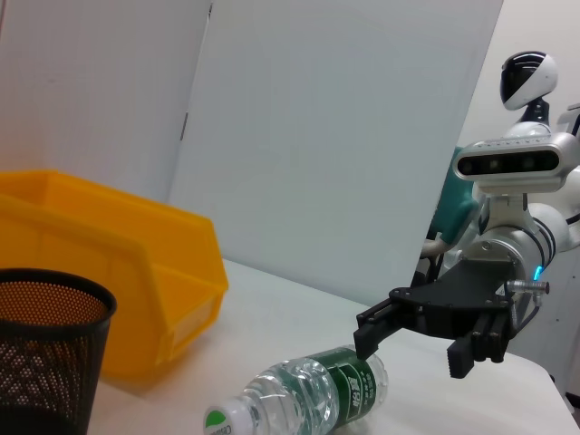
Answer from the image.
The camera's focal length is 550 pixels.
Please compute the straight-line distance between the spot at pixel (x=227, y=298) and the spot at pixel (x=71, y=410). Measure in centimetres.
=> 38.8
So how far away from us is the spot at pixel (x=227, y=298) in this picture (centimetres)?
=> 69.9
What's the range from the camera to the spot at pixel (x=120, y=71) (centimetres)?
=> 65.1
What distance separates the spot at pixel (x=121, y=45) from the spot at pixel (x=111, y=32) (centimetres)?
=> 3.0
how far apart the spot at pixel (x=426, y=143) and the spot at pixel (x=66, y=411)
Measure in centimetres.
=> 62.1
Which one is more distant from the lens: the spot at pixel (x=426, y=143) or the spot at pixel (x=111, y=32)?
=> spot at pixel (x=426, y=143)
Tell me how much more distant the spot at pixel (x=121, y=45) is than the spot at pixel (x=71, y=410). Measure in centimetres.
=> 32.4
